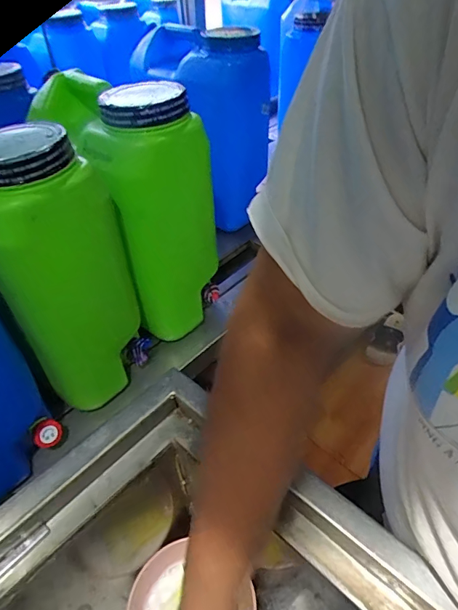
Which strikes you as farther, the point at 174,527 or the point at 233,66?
the point at 233,66

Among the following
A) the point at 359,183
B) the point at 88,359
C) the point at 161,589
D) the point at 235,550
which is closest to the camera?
the point at 359,183

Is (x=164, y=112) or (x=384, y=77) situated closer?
(x=384, y=77)

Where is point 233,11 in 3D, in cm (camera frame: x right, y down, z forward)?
(2.2, -139.9, 197.1)

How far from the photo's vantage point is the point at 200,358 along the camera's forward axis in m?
0.810

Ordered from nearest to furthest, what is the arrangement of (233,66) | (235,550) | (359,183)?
(359,183)
(235,550)
(233,66)

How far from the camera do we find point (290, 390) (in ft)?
1.004

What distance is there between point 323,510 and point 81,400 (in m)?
0.485

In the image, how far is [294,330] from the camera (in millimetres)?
298

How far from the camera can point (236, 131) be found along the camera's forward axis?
0.950m

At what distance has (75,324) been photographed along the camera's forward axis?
0.636 meters

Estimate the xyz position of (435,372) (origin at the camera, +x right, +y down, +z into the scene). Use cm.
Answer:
(10.9, 3.5, 21.8)

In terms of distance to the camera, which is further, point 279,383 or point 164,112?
point 164,112

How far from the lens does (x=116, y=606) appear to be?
675 millimetres

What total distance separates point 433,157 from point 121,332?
23.25 inches

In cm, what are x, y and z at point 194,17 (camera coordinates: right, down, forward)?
(-10.8, -89.6, 129.1)

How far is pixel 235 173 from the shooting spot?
1012 millimetres

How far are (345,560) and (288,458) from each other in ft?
0.368

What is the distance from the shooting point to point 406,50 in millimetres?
161

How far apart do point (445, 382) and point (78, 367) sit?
58.9 cm

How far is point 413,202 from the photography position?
0.192 meters

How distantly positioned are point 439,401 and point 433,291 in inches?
2.42

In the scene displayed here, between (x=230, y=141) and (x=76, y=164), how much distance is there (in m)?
0.526
